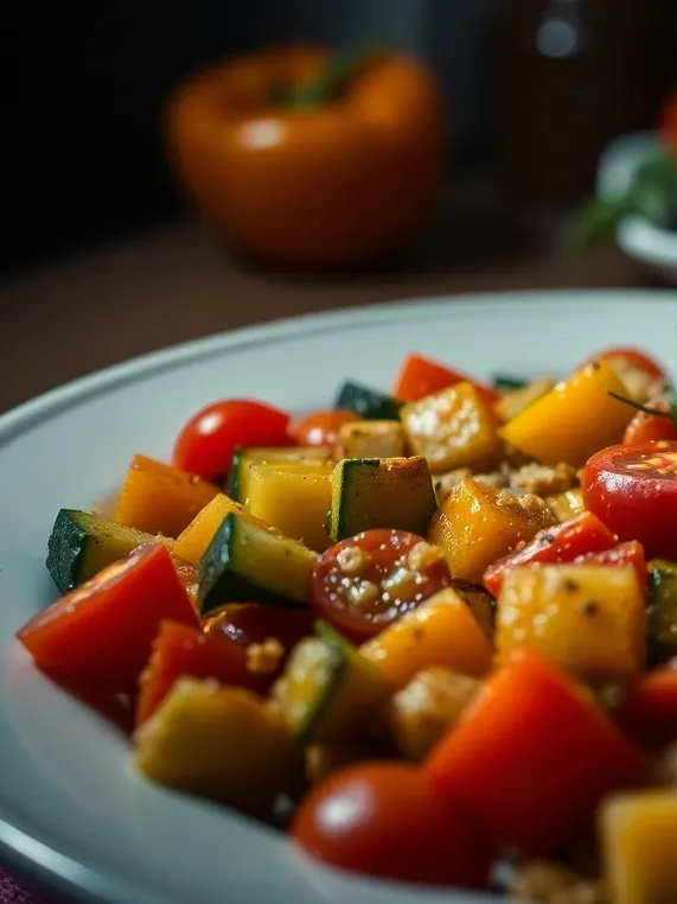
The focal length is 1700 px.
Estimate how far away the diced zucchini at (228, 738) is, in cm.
27.2
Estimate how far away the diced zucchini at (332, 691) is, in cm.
27.9
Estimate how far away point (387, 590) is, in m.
0.309
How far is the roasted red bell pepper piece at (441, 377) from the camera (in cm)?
40.2
